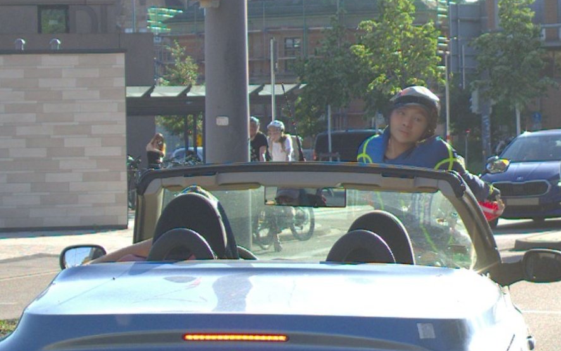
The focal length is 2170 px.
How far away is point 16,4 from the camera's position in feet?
237

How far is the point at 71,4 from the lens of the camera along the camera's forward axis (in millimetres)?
72763

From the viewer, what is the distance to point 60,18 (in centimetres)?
7264

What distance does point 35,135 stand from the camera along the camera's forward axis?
1363 inches

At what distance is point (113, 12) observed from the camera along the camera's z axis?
239 feet

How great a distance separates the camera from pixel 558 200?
31800 mm

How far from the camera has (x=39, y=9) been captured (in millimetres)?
72290

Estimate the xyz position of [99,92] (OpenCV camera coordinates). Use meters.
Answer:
(-2.90, -1.33, 34.78)

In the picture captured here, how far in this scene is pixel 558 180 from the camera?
105 ft

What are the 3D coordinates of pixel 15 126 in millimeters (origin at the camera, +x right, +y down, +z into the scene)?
(-4221, -774, 34551)

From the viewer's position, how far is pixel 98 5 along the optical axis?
239ft

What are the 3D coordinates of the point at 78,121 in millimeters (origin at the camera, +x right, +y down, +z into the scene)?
(-3224, -849, 34727)
